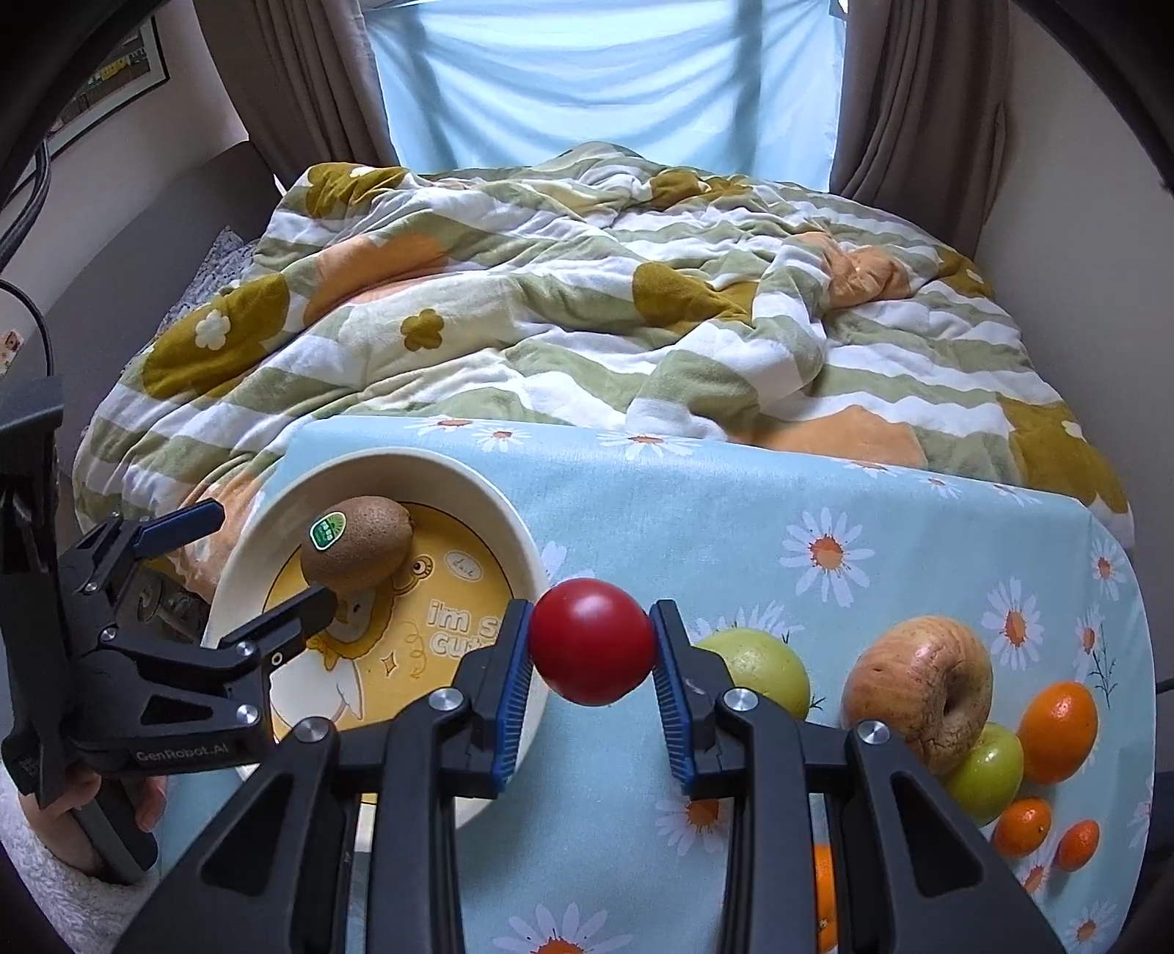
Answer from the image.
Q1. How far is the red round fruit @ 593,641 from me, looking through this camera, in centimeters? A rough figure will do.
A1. Roughly 10cm

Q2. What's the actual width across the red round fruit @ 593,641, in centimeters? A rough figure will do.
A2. Roughly 3cm

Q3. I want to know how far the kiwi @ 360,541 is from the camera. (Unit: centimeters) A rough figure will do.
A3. Roughly 19cm

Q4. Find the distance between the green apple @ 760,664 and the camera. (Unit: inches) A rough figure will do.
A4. Roughly 6in

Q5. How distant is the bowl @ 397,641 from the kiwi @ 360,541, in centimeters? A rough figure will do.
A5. Roughly 5cm

